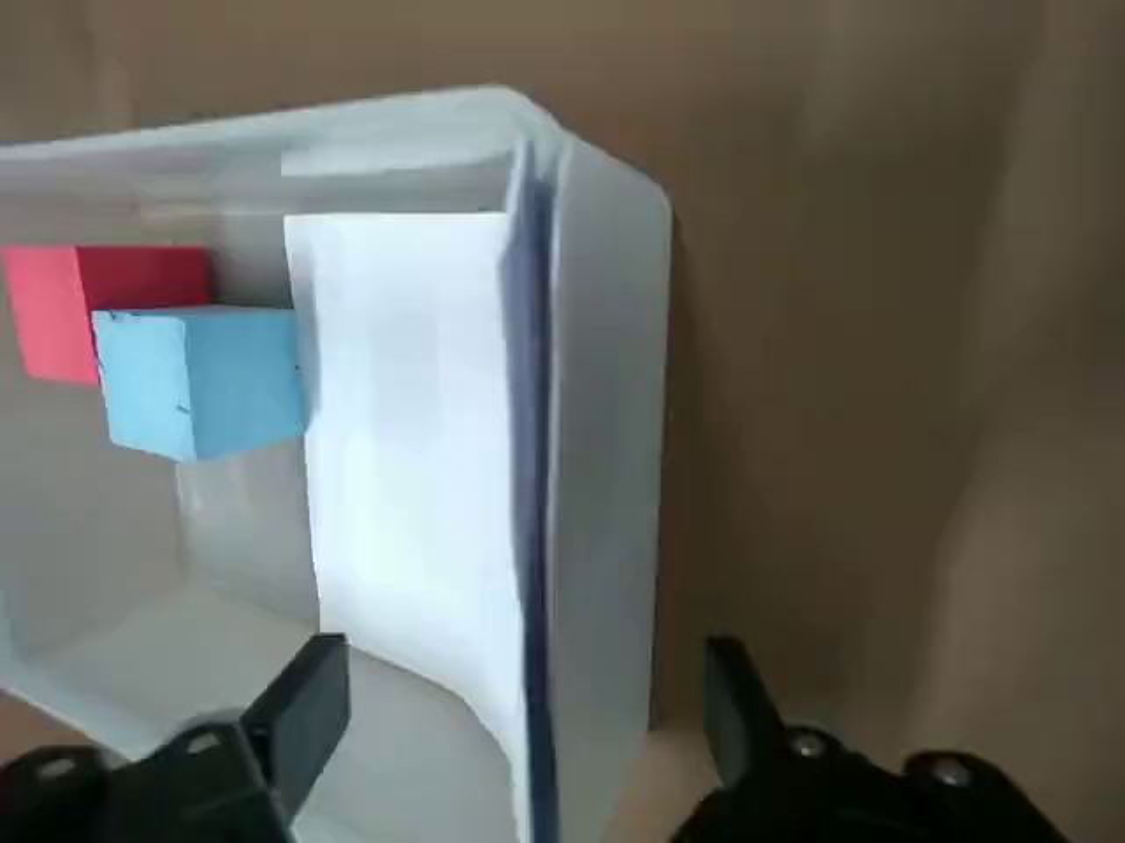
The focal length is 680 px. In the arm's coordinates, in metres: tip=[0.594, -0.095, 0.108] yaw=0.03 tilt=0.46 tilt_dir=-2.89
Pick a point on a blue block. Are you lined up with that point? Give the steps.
Blue block: at (199, 381)
Where the gripper would land: (536, 645)
Gap right in the image: about -0.188 m
Gap up in the image: about 0.044 m
Image right, in the arm's axes = (cos(yaw), sin(yaw)) = (cos(0.03), sin(0.03)) = (1.000, 0.030)
Image up, in the arm's axes = (-sin(yaw), cos(yaw)) = (-0.030, 1.000)
Move = gap right * image right + gap up * image up = -0.188 * (1.000, 0.030) + 0.044 * (-0.030, 1.000) = (-0.189, 0.038) m
Target = tip + move = (0.594, -0.095) + (-0.189, 0.038) = (0.405, -0.057) m
Distance to move = sqrt((-0.189)^2 + 0.038^2) = 0.193 m
Lined up (within 0.02 m)? 0.193 >= 0.02, so no
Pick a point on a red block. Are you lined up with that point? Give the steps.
Red block: at (78, 304)
Where the gripper would land: (536, 645)
Gap right in the image: about -0.253 m
Gap up in the image: about 0.075 m
Image right, in the arm's axes = (cos(yaw), sin(yaw)) = (cos(0.03), sin(0.03)) = (1.000, 0.030)
Image up, in the arm's axes = (-sin(yaw), cos(yaw)) = (-0.030, 1.000)
Move = gap right * image right + gap up * image up = -0.253 * (1.000, 0.030) + 0.075 * (-0.030, 1.000) = (-0.255, 0.067) m
Target = tip + move = (0.594, -0.095) + (-0.255, 0.067) = (0.339, -0.028) m
Distance to move = sqrt((-0.255)^2 + 0.067^2) = 0.264 m
Lined up (within 0.02 m)? 0.264 >= 0.02, so no
